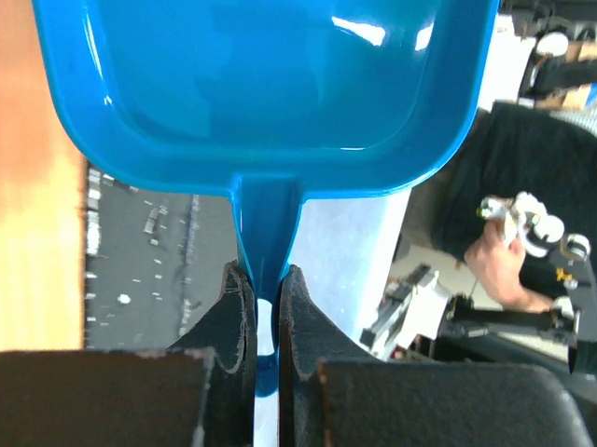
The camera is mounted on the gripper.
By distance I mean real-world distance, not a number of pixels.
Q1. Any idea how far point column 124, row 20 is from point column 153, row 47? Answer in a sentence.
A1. It's about 10 mm.

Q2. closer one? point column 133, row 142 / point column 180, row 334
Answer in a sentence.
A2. That's point column 133, row 142.

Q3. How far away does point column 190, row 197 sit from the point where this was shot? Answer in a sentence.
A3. It's about 224 mm away.

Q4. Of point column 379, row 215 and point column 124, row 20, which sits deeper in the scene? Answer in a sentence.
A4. Point column 379, row 215 is more distant.

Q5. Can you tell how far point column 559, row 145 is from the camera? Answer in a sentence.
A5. I'd estimate 862 mm.

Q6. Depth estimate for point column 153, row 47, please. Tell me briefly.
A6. 116 mm, roughly.

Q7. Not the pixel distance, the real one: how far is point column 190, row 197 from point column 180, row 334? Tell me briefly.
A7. Roughly 90 mm.

